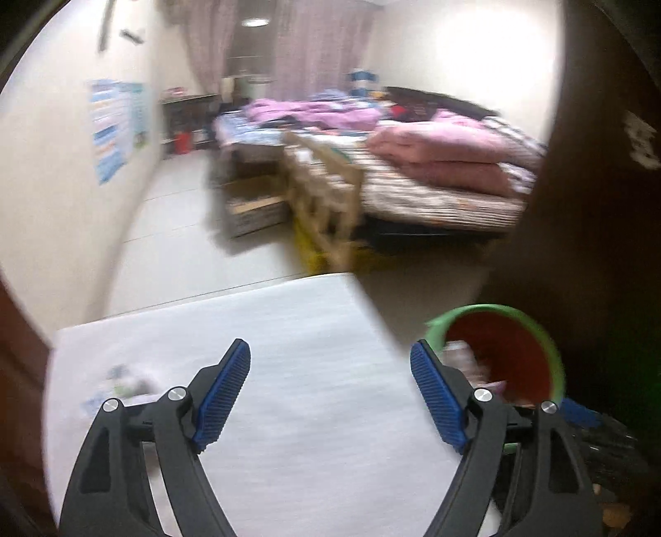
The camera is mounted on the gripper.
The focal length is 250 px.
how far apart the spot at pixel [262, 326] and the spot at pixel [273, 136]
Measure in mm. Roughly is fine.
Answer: 1164
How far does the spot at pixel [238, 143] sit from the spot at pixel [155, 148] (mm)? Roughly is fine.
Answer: 1634
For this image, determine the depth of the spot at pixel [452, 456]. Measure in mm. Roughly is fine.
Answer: 208
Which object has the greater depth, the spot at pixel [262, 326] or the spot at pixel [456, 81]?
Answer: spot at pixel [456, 81]
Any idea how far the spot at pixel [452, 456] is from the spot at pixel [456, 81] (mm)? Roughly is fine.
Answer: 2988
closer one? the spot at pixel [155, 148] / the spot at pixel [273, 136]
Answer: spot at pixel [273, 136]
